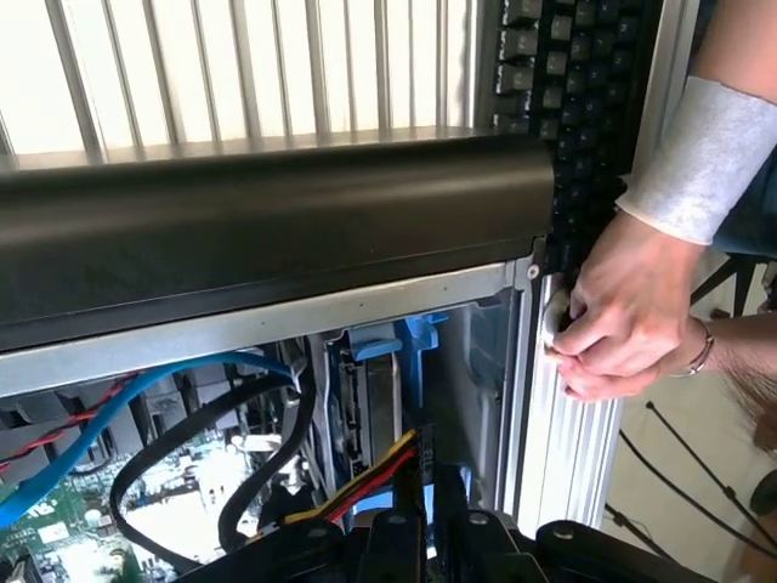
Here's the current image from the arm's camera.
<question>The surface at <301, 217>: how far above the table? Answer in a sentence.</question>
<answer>Measured up from the table, the surface at <301, 217> is at 17.3 centimeters.</answer>
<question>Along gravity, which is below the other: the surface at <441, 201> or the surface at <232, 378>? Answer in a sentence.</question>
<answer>The one that's lower is the surface at <232, 378>.</answer>
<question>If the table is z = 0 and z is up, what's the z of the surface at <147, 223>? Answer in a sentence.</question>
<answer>The surface at <147, 223> is 17.2 centimeters above the table.</answer>
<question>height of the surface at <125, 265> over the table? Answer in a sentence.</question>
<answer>Measured up from the table, the surface at <125, 265> is at 17.3 centimeters.</answer>
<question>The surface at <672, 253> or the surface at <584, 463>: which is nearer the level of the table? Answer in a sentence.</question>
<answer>Of the surface at <672, 253> and the surface at <584, 463>, the surface at <584, 463> is lower.</answer>
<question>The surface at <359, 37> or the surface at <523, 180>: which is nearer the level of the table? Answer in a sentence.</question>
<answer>The one that's lower is the surface at <359, 37>.</answer>
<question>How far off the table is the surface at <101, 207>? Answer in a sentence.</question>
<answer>Measured up from the table, the surface at <101, 207> is at 17.0 centimeters.</answer>
